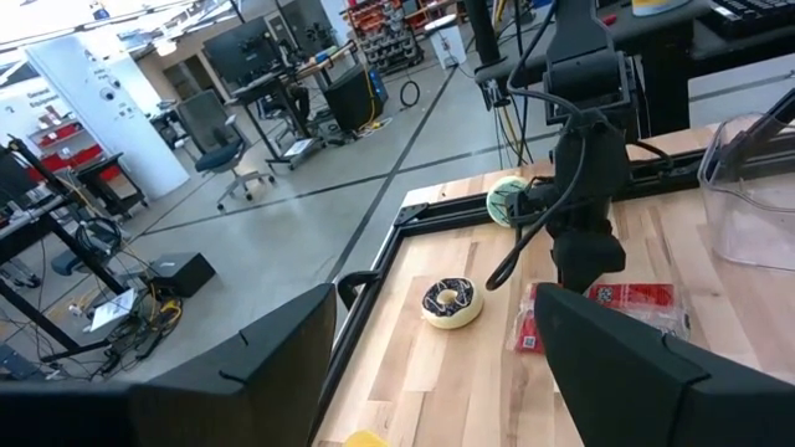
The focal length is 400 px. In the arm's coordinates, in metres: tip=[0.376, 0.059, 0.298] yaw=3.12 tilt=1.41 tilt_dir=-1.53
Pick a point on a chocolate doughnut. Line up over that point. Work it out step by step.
Chocolate doughnut: pixel (447, 302)
Going straight down, the gripper lands: below the image
Offset right in the image ≈ -0.065 m
Offset up in the image ≈ 0.338 m
Image right, in the arm's axes = (cos(yaw), sin(yaw)) = (cos(3.12), sin(3.12)) = (-1.000, 0.022)
Image up, in the arm's axes = (-sin(yaw), cos(yaw)) = (-0.022, -1.000)
Move = offset right × image right + offset up × image up = -0.065 × (-1.000, 0.022) + 0.338 × (-0.022, -1.000) = (0.058, -0.339) m
Target = tip + move = (0.376, 0.059) + (0.058, -0.339) = (0.434, -0.280) m
Length of the move = √(0.058² + (-0.339)²) = 0.344 m
Lined up before the move (within 0.02 m)? 0.344 ≥ 0.02, so no
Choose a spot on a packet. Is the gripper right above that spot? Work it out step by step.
Packet: pixel (632, 294)
Going straight down, the gripper lands: below the image
Offset right in the image ≈ 0.142 m
Offset up in the image ≈ 0.263 m
Image right, in the arm's axes = (cos(yaw), sin(yaw)) = (cos(3.12), sin(3.12)) = (-1.000, 0.022)
Image up, in the arm's axes = (-sin(yaw), cos(yaw)) = (-0.022, -1.000)
Move = offset right × image right + offset up × image up = 0.142 × (-1.000, 0.022) + 0.263 × (-0.022, -1.000) = (-0.148, -0.260) m
Target = tip + move = (0.376, 0.059) + (-0.148, -0.260) = (0.228, -0.201) m
Length of the move = √((-0.148)² + (-0.260)²) = 0.299 m
Lined up (within 0.02 m)? 0.299 ≥ 0.02, so no
